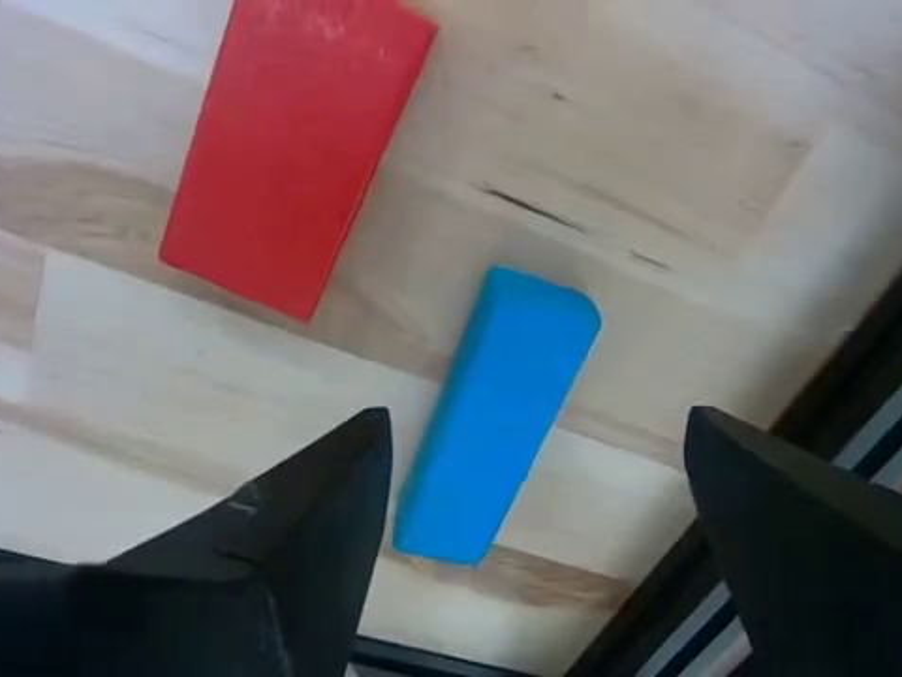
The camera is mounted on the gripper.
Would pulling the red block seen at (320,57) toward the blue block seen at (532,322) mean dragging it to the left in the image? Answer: No
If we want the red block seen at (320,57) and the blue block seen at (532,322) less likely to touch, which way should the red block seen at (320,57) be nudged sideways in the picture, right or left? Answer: Left
